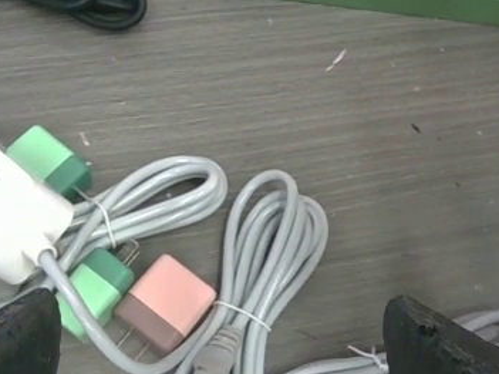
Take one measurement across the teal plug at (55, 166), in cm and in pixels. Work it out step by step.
Real size ~ 5.1 cm
Opposite edges: (19, 136), (85, 190)
Size in the image = sqrt((85 - 19)**2 + (190 - 136)**2) = 85 px
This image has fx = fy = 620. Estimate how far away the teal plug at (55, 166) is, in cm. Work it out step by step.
Depth = focal length * real size / size in the image = 620 * 5.1 / 85 = 37.2 cm
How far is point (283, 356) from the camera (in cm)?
37.0
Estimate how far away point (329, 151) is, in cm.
41.7
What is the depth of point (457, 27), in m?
0.461
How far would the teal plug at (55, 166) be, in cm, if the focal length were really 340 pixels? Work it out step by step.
Depth = focal length * real size / size in the image = 340 * 5.1 / 85 = 20.4 cm
